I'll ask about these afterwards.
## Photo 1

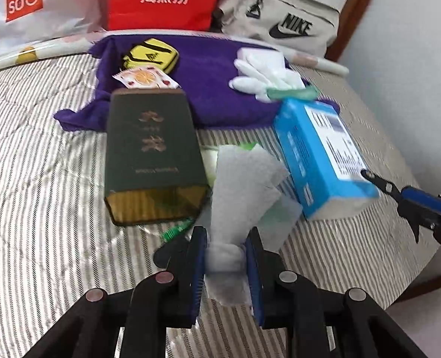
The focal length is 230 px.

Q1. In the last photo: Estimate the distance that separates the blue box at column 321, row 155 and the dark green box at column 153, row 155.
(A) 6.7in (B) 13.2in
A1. (A) 6.7in

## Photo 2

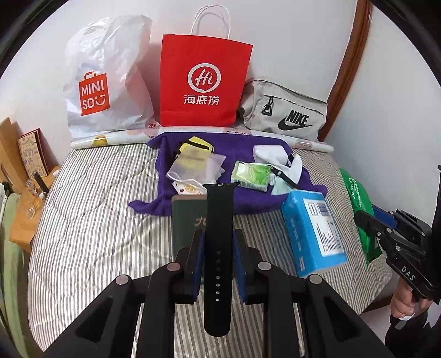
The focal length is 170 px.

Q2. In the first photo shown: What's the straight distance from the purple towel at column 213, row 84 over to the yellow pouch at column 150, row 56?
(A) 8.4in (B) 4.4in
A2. (B) 4.4in

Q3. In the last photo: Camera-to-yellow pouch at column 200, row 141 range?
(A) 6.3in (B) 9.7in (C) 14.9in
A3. (C) 14.9in

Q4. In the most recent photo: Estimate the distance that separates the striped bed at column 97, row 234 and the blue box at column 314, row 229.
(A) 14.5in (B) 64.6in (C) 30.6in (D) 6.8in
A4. (A) 14.5in

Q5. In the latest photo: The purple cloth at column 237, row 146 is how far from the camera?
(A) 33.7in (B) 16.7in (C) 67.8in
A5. (B) 16.7in

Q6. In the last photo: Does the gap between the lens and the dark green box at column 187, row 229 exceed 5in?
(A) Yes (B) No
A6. (A) Yes

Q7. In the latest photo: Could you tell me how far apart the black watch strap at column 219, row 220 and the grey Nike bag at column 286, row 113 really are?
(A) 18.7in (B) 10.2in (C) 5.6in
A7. (A) 18.7in

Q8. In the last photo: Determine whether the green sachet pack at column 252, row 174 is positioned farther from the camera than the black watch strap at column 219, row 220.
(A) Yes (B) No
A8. (A) Yes

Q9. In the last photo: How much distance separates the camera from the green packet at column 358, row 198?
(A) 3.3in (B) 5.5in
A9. (B) 5.5in

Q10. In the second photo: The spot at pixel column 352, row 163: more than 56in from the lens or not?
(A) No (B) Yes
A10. (A) No

